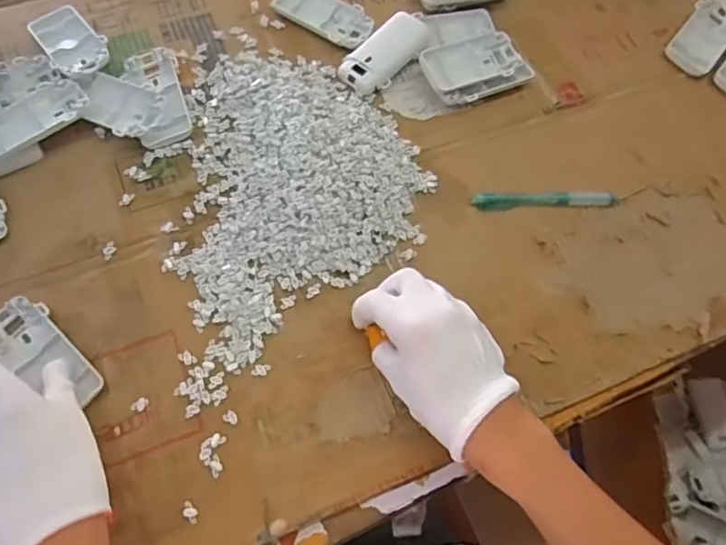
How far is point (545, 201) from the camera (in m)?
0.507
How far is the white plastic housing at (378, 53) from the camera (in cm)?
55.9
